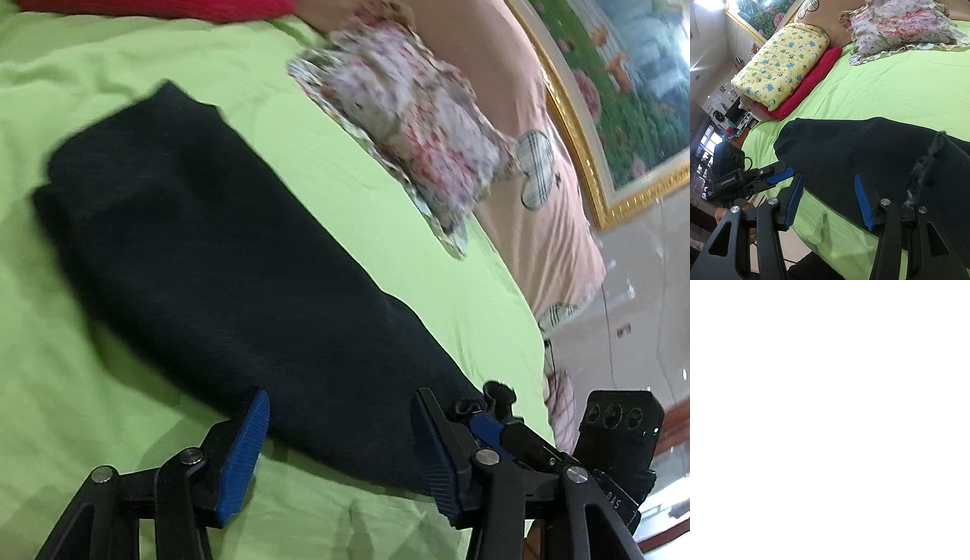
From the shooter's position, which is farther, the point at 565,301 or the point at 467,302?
the point at 565,301

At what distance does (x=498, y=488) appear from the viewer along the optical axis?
0.058 m

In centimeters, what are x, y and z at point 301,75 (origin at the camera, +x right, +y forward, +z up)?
(-6.8, 44.2, 33.4)

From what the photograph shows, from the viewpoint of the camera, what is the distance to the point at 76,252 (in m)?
0.091

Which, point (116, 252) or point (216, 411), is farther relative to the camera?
point (216, 411)

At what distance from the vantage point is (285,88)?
1.230 ft

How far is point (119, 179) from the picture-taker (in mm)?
104

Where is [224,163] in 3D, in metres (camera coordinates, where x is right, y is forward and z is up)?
(-0.066, 0.159, 0.065)

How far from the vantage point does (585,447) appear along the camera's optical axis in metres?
0.175

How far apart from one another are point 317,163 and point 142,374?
0.970ft

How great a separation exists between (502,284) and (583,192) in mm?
560

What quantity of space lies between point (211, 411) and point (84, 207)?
109 millimetres

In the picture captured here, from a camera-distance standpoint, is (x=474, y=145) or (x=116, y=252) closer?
(x=116, y=252)

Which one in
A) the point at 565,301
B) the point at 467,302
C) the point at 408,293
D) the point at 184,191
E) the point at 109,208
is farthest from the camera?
the point at 565,301

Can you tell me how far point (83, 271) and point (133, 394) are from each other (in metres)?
0.055

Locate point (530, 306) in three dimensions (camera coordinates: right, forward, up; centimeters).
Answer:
(64.1, 98.1, -7.8)

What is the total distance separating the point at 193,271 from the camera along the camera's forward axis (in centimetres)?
13.5

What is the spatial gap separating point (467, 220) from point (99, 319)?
0.712 m

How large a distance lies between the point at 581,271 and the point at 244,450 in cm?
123.2

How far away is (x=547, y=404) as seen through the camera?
1536 mm

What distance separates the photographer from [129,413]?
102mm

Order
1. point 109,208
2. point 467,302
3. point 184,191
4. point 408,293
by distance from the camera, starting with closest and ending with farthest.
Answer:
point 109,208
point 184,191
point 408,293
point 467,302

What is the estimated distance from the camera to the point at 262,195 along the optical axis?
179 millimetres
